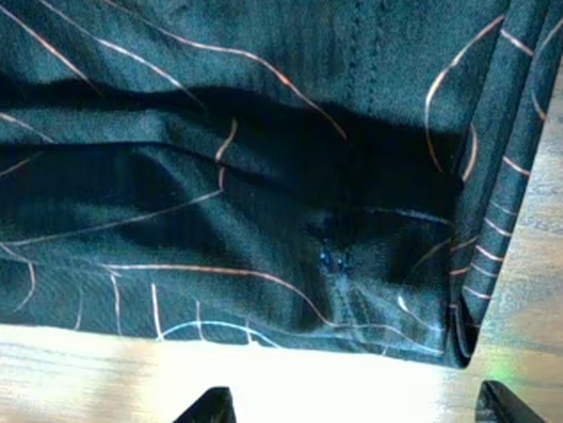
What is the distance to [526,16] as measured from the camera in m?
0.077

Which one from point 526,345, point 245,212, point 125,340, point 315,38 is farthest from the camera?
point 125,340

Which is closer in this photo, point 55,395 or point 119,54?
point 119,54

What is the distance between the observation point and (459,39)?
0.084 m

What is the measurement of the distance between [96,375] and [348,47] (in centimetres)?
20.0

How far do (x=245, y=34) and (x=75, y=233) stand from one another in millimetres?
56

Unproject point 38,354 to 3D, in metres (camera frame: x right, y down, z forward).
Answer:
(-0.094, 0.056, 0.236)

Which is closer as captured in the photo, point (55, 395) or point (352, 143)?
point (352, 143)

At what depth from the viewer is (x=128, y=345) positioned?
21.1 cm

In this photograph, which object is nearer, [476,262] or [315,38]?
[315,38]

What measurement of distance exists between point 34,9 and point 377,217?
68 millimetres

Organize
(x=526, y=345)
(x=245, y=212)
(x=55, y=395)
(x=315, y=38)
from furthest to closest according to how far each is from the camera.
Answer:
(x=55, y=395)
(x=526, y=345)
(x=245, y=212)
(x=315, y=38)

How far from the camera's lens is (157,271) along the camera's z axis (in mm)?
119

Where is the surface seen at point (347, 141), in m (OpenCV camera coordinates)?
(0.012, -0.013, 0.106)

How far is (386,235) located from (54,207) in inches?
2.65

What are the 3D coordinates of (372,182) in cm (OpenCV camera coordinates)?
(1.7, -0.6, 10.8)

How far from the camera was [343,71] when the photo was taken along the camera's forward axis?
9.3cm

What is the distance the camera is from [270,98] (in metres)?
0.103

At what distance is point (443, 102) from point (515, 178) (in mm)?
20

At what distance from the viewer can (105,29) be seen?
100 mm

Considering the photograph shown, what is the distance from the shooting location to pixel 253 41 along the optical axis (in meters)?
0.094

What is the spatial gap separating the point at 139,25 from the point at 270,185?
0.116ft

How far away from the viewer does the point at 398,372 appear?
18.4 cm
